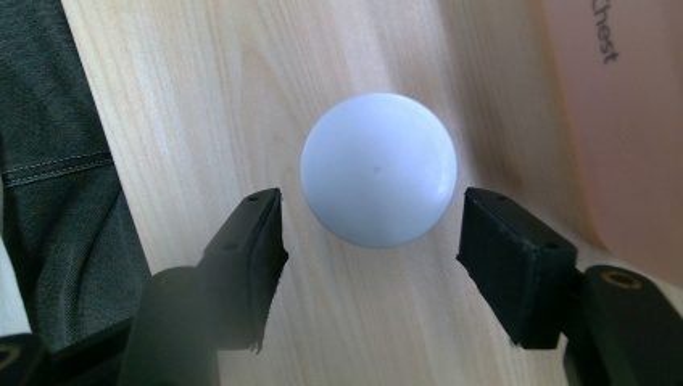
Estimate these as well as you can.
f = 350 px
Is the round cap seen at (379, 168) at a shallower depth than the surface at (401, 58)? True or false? True.
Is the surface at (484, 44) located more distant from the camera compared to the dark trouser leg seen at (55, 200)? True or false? False.
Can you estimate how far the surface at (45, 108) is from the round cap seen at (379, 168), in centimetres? Roughly 23.8 cm.
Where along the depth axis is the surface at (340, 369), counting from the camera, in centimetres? Roughly 15.5 cm.
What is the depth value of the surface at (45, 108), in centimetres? Roughly 22.0 cm.
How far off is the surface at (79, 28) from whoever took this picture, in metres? Roughly 0.146 m.
